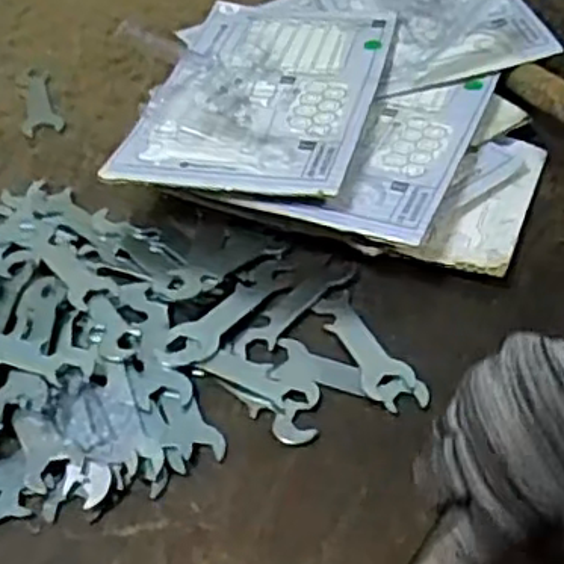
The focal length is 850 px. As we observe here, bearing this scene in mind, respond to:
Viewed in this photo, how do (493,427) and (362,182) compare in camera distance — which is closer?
(493,427)

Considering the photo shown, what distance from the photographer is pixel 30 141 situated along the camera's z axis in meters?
0.63

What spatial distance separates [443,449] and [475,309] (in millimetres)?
173

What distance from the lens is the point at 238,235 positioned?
54.3 centimetres

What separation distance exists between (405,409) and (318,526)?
80mm

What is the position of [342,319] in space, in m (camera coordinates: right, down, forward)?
(0.036, 0.022, 0.495)

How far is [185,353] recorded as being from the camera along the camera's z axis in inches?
18.63

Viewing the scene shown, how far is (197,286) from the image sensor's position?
0.50 metres

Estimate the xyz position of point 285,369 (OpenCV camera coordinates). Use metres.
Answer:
(0.002, 0.048, 0.468)

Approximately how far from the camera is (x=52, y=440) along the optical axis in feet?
1.44

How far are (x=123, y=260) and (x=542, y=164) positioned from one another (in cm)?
29.6

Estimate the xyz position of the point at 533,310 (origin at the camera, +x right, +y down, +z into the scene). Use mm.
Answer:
(150, 17, 497)

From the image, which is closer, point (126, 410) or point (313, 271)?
point (126, 410)

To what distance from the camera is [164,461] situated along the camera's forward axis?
43.2cm

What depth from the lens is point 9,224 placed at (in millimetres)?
562

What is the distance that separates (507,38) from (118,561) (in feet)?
1.50

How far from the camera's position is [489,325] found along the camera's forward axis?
1.628ft

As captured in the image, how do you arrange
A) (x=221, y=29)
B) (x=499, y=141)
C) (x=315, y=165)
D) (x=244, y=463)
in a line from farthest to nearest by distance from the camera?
(x=221, y=29) > (x=499, y=141) > (x=315, y=165) > (x=244, y=463)

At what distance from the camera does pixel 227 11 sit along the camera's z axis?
2.241 ft

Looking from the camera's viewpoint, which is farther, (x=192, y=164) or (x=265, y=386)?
(x=192, y=164)

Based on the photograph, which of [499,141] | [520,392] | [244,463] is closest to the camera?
[520,392]

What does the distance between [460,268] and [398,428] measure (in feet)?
0.38

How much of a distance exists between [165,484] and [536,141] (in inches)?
14.20
